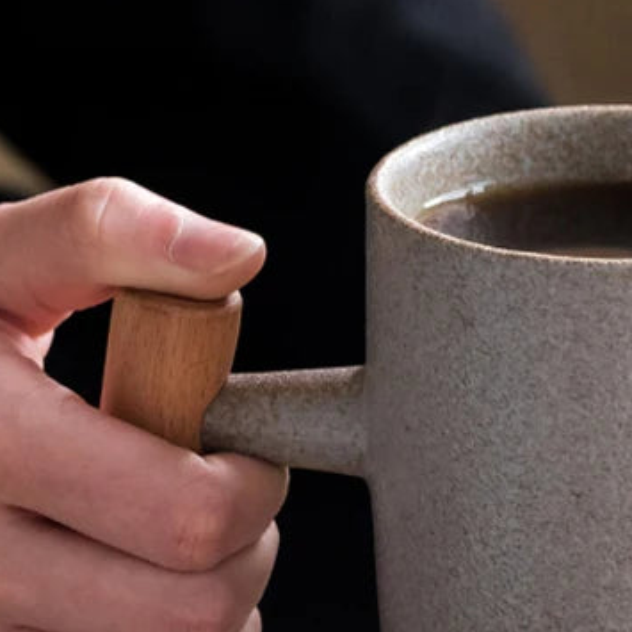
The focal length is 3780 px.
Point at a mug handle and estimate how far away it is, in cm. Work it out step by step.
Pixel: (218, 403)
Opposite edges: (111, 339), (364, 449)
Size in pixels = √((364 − 111)² + (449 − 339)²) = 276 px
Physical size ≈ 5.1 cm
Distance from the camera = focal length × physical size ÷ size in pixels = 3780 × 5.1 ÷ 276 = 69.8 cm
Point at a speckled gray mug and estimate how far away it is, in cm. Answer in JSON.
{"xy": [604, 527], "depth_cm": 65.5}
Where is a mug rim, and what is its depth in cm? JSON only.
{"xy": [620, 109], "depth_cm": 70.2}
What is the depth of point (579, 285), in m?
0.641
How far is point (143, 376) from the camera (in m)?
0.691
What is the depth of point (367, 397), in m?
0.682
